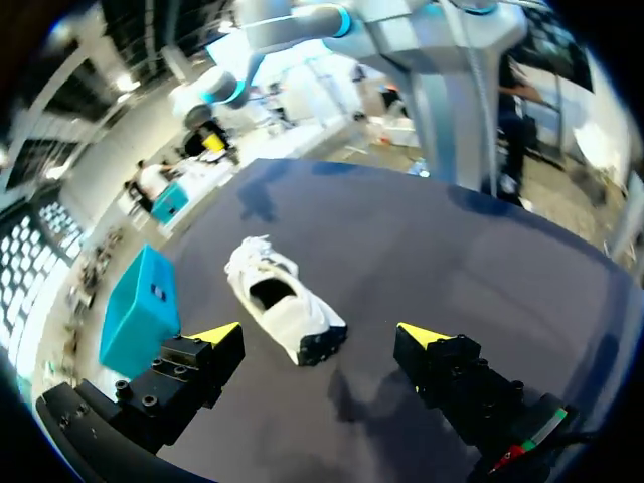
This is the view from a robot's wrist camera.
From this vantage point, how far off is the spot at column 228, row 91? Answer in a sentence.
The spot at column 228, row 91 sits 44.7 centimeters from the camera.
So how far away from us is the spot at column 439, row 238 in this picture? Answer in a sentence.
The distance from the camera to the spot at column 439, row 238 is 31.1 centimeters.
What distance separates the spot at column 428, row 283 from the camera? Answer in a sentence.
The spot at column 428, row 283 sits 27.4 centimeters from the camera.
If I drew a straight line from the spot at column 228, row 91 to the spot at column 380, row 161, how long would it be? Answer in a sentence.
The distance of the spot at column 228, row 91 from the spot at column 380, row 161 is about 176.3 centimeters.
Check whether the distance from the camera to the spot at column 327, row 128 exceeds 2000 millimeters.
Yes
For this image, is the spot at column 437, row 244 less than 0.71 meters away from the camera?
Yes
